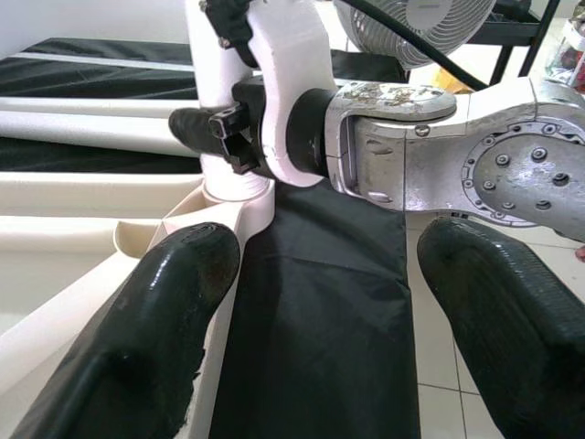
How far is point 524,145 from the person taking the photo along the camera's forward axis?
0.456 feet

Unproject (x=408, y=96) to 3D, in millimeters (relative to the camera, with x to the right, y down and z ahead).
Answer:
(49, -53, 160)

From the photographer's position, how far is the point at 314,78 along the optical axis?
0.592ft

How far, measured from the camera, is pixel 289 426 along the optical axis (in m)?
0.197

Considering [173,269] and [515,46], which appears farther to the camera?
[515,46]

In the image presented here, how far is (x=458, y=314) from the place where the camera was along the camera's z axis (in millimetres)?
84

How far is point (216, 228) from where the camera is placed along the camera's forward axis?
98 mm

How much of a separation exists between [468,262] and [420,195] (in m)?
0.091

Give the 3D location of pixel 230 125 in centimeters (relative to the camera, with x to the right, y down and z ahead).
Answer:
(-3.2, -4.6, 18.4)

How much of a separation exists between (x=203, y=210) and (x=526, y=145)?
21.6cm

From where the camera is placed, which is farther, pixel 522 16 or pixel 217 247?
pixel 522 16

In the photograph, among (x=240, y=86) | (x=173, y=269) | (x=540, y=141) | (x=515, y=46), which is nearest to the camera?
(x=173, y=269)

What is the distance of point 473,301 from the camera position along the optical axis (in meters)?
0.076

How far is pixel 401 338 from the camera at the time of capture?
23.4cm

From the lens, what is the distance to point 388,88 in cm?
16.7

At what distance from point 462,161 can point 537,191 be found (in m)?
0.030

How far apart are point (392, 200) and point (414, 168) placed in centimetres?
2.0

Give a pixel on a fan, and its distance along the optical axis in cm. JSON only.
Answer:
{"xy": [440, 23], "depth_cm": 59.8}
